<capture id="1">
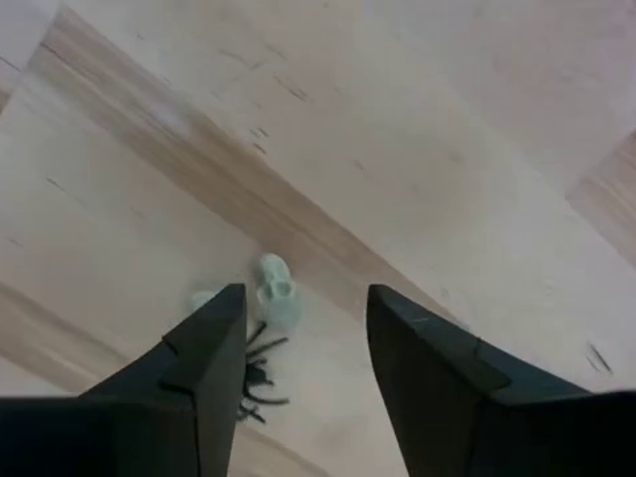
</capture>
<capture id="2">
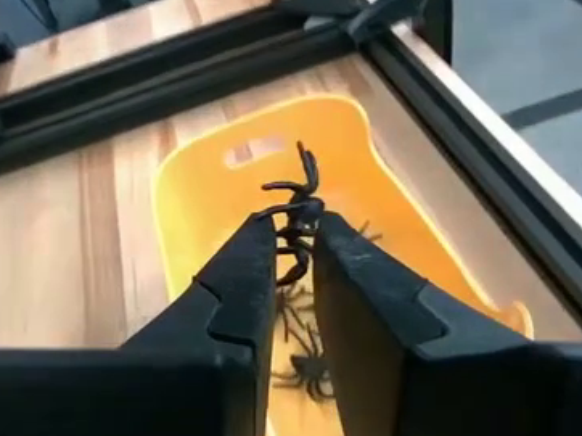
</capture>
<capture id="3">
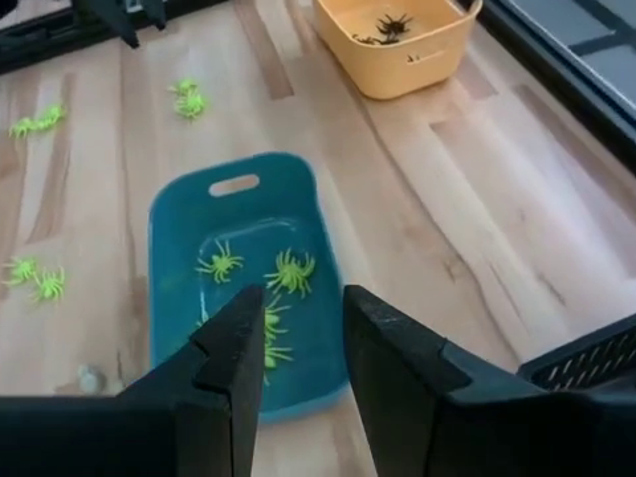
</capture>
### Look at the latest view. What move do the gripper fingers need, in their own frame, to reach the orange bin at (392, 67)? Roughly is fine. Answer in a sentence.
Along the gripper's own axes, the orange bin at (392, 67) is offset from the fingertips by 8 cm right, 6 cm up and 26 cm forward.

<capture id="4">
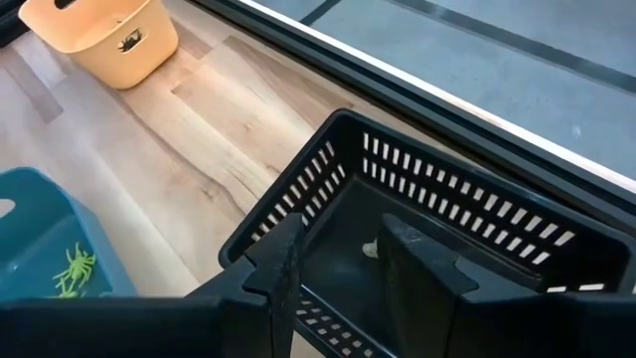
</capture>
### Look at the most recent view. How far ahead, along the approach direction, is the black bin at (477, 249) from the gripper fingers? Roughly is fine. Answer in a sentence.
Moving straight along its axis, the tool tip reaches the level of the black bin at (477, 249) after 7 cm.

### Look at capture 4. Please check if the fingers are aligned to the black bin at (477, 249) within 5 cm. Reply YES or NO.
NO

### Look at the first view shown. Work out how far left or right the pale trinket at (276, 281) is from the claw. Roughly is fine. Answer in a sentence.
The left-right offset of the pale trinket at (276, 281) with respect to the end effector is 1 cm left.

